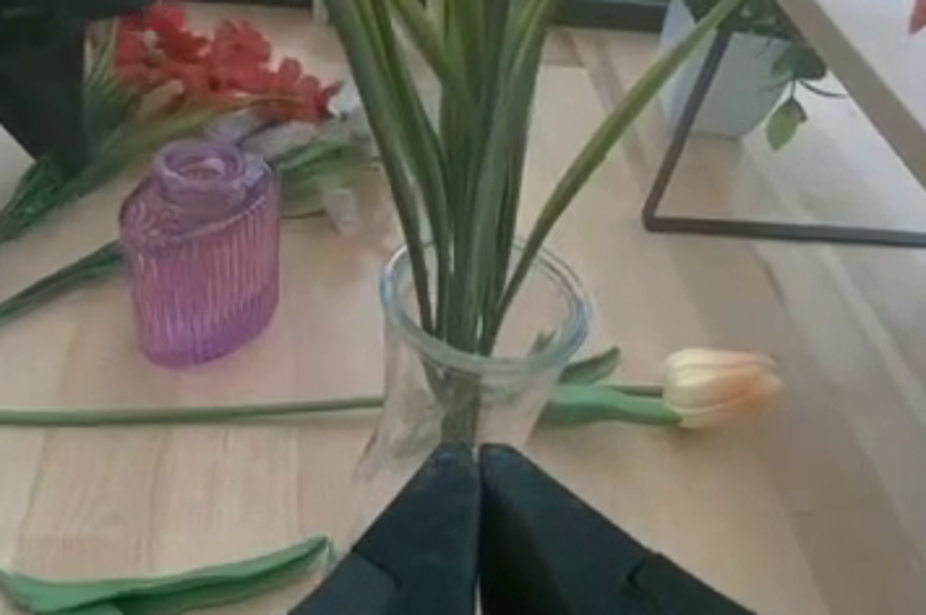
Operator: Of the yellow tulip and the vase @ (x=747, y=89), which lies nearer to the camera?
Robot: the yellow tulip
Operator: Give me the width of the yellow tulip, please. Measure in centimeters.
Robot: 2.8 cm
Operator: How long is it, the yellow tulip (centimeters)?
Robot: 4.6 cm
